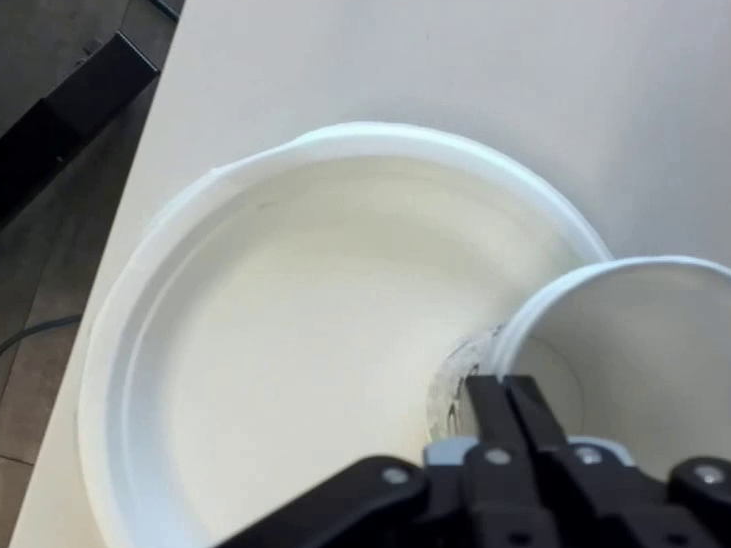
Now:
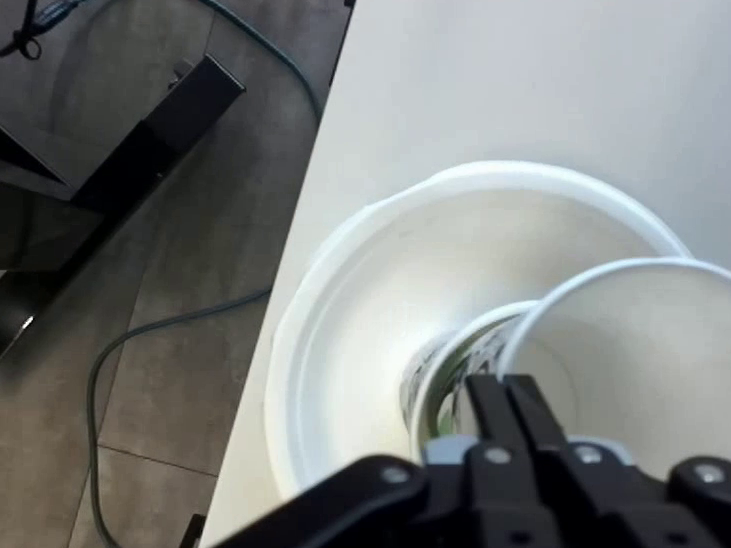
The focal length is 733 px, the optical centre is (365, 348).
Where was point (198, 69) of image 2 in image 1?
[107, 47]
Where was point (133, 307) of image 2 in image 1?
[31, 303]
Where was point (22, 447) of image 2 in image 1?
out of view
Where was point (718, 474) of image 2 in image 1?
on the gripper
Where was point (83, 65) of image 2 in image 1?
out of view
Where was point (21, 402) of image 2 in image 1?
out of view
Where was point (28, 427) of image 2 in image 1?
out of view
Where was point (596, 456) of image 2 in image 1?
on the gripper
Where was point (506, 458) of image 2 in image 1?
on the gripper
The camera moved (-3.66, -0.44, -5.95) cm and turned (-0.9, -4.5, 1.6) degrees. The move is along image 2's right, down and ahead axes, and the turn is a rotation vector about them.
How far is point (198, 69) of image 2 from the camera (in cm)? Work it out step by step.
Match in image 1: (107, 47)
Lens distortion: small
With the camera's turn undone = (107, 47) rotated by (0.9, 4.5, -1.6) degrees = (160, 47)
Disparity in x = 160 - 198 = -38 px
Pixels from centre = 160 - 365 = -205 px
Depth = (focal length * move right - pixels from centre * move ahead) / disparity = (733 * (-3.66) - (-205) * (-5.95)) / (-38) = (-2682.78 - 1219.75) / (-38) = -3902.53 / (-38) = 102.7 cm
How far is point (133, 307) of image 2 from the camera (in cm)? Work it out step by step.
Match in image 1: (31, 303)
Lens distortion: small
With the camera's turn undone = (31, 303) rotated by (0.9, 4.5, -1.6) degrees = (97, 301)
Disparity in x = 97 - 133 = -36 px
Pixels from centre = 97 - 365 = -268 px
Depth = (focal length * move right - pixels from centre * move ahead) / disparity = (733 * (-3.66) - (-268) * (-5.95)) / (-36) = (-2682.78 - 1594.6) / (-36) = -4277.38 / (-36) = 118.8 cm
